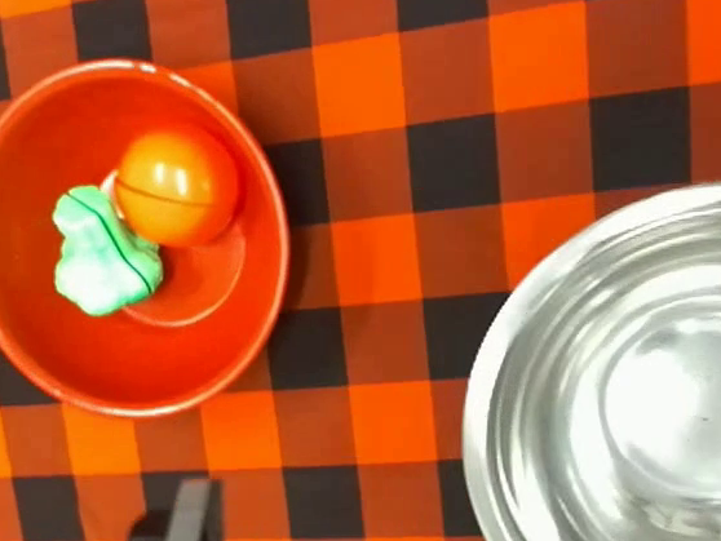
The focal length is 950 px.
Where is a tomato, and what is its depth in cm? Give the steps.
Position in the image: (178, 183)
Edge pixels: (111, 188), (239, 188)
Span in the image = 239 - 111 = 128 px
Real span ≈ 6.0 cm
Depth = focal length × real span / span in the image = 950 × 6.0 / 128 = 44.5 cm
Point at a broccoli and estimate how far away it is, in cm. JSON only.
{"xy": [105, 258], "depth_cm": 44.5}
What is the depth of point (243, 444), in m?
0.497
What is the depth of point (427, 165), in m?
0.441
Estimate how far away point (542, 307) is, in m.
0.372
